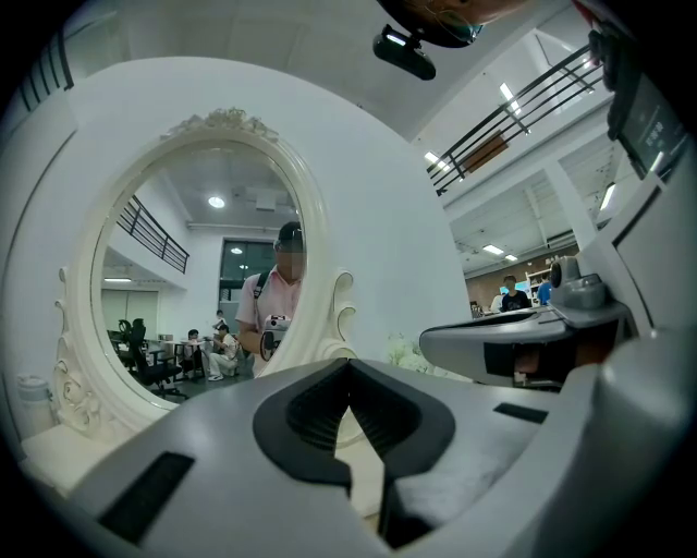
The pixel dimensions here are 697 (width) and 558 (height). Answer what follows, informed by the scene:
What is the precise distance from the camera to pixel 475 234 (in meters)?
3.083

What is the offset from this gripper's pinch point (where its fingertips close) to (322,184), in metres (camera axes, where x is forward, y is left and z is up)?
(0.194, 0.059, 0.244)

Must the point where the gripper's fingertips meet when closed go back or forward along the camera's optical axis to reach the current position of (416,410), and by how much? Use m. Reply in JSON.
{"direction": "back", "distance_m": 0.061}

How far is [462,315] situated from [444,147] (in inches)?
196.66

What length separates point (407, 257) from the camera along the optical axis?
0.387 m

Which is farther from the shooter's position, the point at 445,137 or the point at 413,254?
the point at 445,137

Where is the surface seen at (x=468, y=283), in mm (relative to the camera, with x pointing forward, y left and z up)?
(4802, -4050, -175)

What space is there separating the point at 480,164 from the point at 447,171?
2.247 feet

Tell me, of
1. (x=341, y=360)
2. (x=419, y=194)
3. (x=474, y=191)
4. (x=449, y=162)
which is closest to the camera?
(x=341, y=360)

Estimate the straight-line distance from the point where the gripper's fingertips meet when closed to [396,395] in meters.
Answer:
0.051

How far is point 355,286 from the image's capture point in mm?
274

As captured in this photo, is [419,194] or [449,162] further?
[449,162]

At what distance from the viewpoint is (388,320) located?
0.296 metres

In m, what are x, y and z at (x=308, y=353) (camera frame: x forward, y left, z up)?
(0.197, 0.051, -0.096)

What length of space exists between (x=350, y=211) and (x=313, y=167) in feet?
0.425

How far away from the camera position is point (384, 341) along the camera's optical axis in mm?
276

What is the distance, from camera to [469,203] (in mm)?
2077

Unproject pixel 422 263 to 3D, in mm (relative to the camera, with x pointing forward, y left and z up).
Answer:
(415, -196, 41)

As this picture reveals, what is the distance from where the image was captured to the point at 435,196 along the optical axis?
0.642 m

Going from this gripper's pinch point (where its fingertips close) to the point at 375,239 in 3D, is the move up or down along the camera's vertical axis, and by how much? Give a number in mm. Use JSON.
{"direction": "up", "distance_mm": 138}

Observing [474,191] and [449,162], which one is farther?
[449,162]

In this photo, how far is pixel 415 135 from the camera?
10.539ft

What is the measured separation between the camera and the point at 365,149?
0.448 metres

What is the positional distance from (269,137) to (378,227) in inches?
12.91

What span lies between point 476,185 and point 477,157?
61.5 cm

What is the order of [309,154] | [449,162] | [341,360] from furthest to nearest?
[449,162], [309,154], [341,360]

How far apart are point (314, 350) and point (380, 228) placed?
0.289 metres
